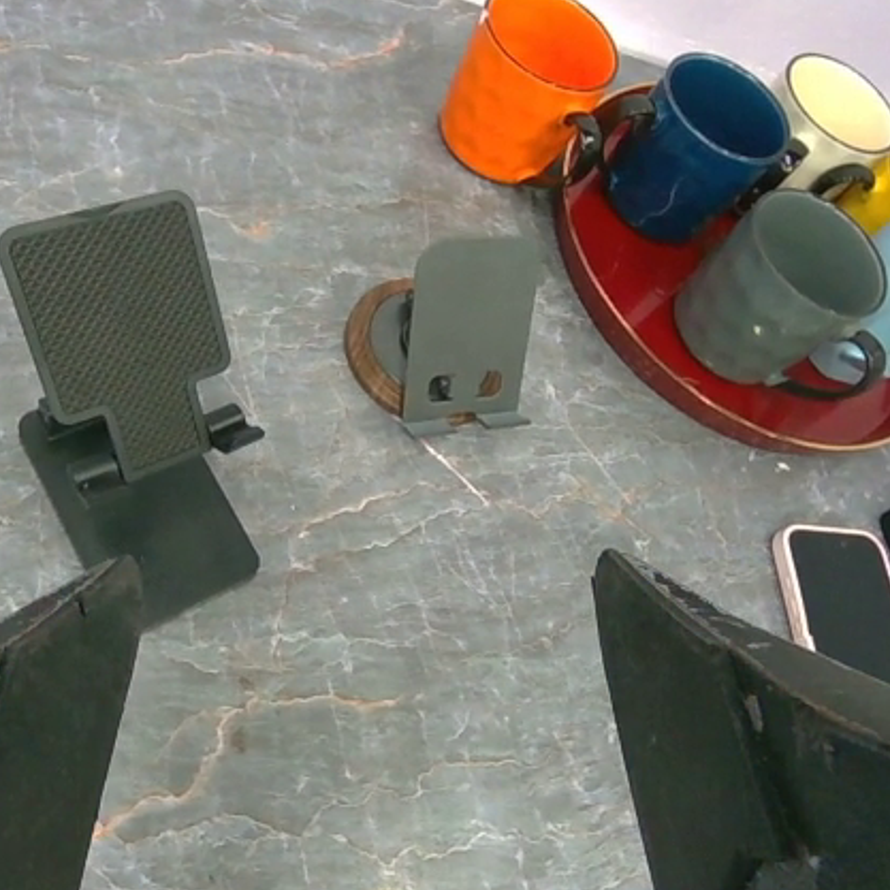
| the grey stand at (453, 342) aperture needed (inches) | 3.3 |
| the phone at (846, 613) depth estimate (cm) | 46.9 |
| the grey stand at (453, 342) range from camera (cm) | 41.7 |
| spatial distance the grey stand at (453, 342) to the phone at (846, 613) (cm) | 27.4 |
